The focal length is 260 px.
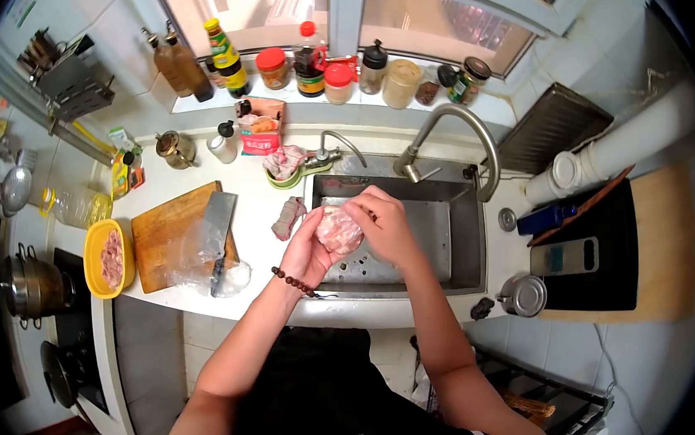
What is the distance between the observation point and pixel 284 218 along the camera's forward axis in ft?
2.28

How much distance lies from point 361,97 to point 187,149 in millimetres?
567

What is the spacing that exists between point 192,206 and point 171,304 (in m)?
0.33

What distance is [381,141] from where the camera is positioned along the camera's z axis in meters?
0.78

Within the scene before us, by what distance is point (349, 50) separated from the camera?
589 mm

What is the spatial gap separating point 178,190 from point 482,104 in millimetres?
1081

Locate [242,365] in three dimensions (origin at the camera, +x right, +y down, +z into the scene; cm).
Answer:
(-15.0, 21.6, 30.3)

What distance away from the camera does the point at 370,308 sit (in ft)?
2.22

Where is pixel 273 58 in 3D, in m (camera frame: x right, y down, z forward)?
(-0.187, -0.409, 0.546)

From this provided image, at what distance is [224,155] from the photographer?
0.70 m

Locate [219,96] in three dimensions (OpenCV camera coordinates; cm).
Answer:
(-37.6, -36.0, 62.8)

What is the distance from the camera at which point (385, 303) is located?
0.69 m

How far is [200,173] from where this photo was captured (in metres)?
0.75

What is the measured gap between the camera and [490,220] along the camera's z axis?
0.76 metres

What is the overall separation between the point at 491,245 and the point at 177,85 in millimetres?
1121

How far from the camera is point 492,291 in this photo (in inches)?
28.25

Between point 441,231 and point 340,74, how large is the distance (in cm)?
70.3
